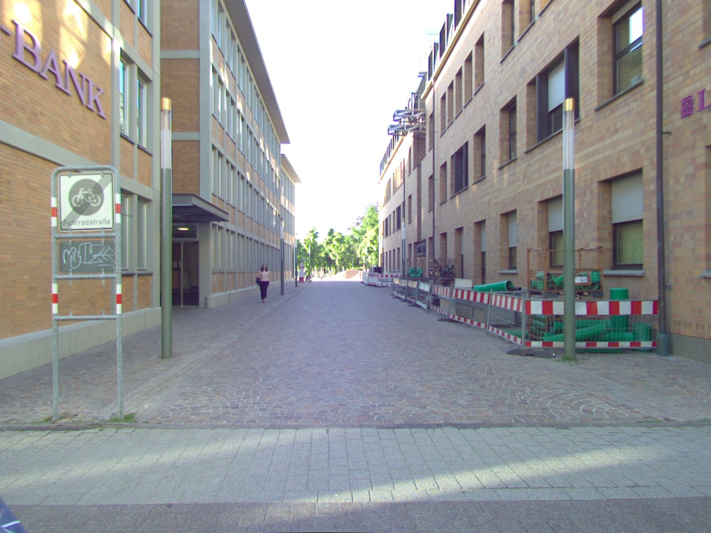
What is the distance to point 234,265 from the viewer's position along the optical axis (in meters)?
22.2

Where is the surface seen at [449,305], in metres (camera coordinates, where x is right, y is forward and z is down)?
(3.02, 14.55, 1.22)

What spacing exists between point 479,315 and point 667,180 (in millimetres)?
5508

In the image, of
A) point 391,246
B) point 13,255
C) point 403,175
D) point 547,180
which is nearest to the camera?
point 13,255

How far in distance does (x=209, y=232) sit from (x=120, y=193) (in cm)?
1339

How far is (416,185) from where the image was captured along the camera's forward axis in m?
32.5

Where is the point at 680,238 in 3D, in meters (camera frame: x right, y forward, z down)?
(5.74, 8.27, -0.48)

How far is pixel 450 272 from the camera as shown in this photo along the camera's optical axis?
2073cm

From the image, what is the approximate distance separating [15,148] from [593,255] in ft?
38.6

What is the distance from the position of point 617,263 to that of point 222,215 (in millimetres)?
12571

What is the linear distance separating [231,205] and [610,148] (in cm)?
1640

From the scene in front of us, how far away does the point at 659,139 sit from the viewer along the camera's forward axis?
28.9ft

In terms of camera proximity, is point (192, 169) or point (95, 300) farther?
point (192, 169)

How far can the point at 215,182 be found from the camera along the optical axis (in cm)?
1863

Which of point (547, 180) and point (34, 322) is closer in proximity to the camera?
point (34, 322)

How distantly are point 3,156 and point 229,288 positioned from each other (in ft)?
49.2

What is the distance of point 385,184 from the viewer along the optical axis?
5101 cm

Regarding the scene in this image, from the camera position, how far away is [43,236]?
730 cm

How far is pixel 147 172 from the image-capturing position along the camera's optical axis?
11.6m

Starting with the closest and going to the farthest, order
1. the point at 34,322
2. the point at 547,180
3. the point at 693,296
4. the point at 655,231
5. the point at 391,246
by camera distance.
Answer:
the point at 34,322 → the point at 693,296 → the point at 655,231 → the point at 547,180 → the point at 391,246

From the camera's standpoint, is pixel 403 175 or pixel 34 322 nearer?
pixel 34 322

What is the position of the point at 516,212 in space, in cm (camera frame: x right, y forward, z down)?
(562, 1597, -185)

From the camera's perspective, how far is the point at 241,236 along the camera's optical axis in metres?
24.6
